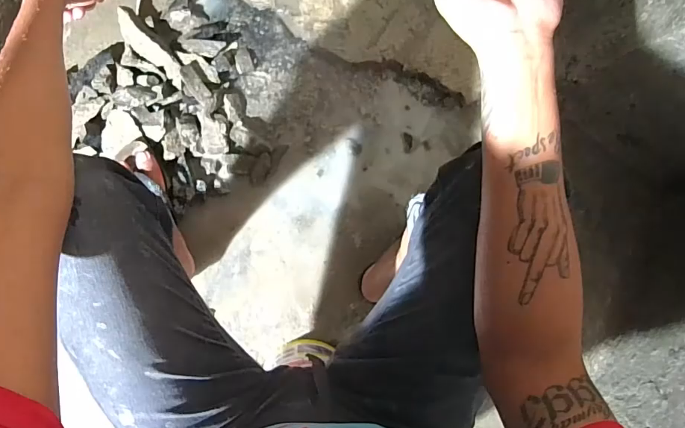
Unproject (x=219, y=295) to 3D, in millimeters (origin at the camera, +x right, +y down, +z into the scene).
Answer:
(-214, 147, 785)

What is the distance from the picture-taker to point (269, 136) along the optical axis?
0.793 meters

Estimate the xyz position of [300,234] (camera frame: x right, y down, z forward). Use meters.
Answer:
(-0.073, 0.036, 0.803)

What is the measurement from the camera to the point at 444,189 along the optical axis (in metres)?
0.417

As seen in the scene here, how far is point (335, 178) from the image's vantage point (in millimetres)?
814

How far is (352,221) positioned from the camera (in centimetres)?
81.2

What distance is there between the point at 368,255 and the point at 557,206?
1.685 feet

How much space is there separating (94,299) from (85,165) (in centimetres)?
10.1

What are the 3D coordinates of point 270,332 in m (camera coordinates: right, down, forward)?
(-0.124, 0.212, 0.797)

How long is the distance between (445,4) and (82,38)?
749mm

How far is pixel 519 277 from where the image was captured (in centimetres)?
31.7

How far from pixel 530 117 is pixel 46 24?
385mm

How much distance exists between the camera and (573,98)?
0.782 meters

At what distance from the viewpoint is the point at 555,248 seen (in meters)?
0.308

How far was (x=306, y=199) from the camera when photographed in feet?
2.638

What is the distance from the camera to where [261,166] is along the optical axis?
77.9cm
